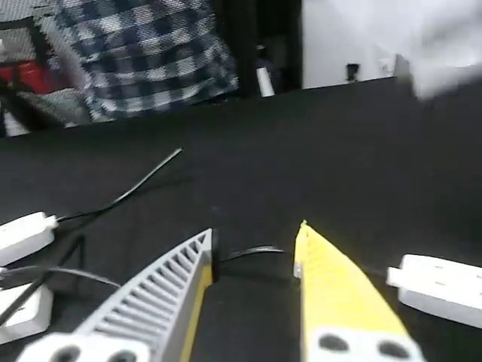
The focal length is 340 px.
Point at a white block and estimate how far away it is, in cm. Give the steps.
Position in the image: (440, 282)
Opposite edges: (431, 314), (443, 259)
Span in the image = sqrt((443 - 431)^2 + (314 - 259)^2) = 56 px
True span: about 3.3 cm
Depth = focal length * true span / span in the image = 340 * 3.3 / 56 = 20.0 cm
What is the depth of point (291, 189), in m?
0.303
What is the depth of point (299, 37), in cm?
149.9
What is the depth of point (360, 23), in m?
1.430
